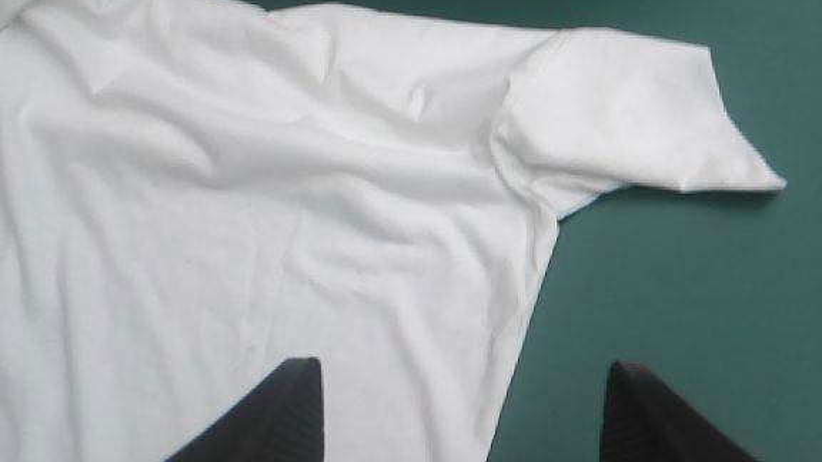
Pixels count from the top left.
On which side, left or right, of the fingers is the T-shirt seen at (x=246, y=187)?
Left.
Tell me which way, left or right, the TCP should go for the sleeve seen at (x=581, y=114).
Right.
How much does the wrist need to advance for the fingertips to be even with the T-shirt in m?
0.335 meters.
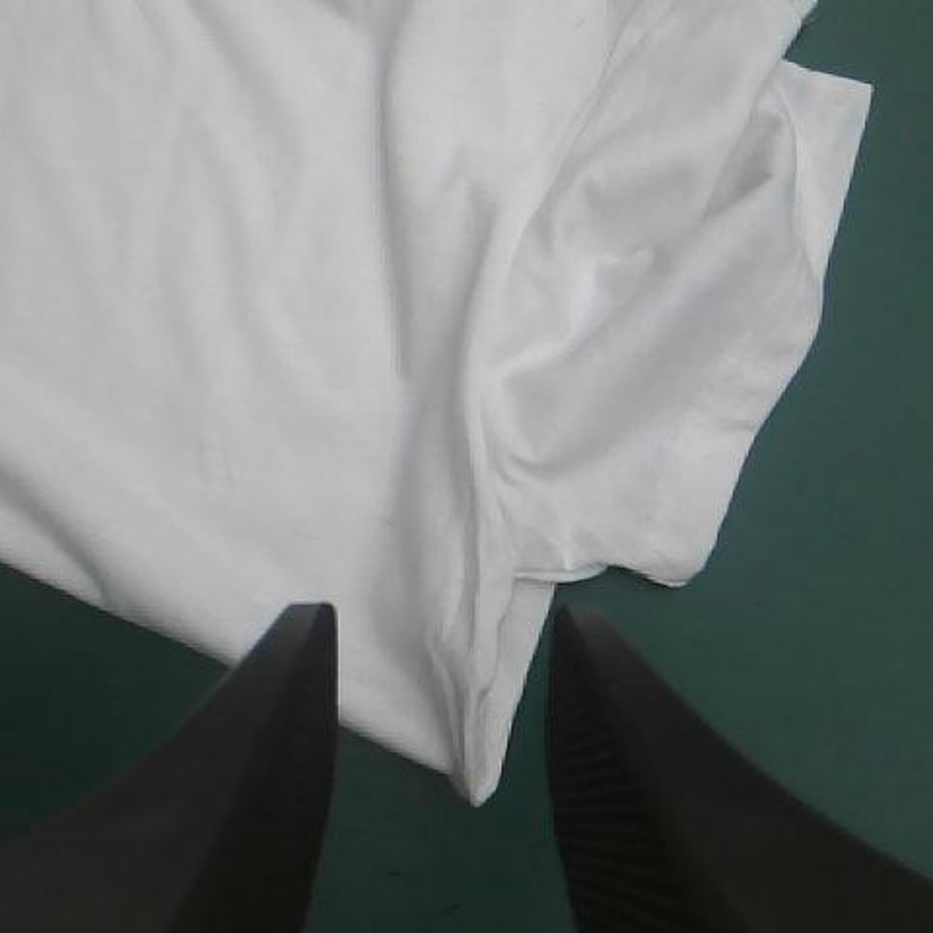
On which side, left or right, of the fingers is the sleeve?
Right.
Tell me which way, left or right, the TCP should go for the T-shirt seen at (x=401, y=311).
Left.
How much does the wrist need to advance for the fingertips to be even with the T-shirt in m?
0.216 meters.
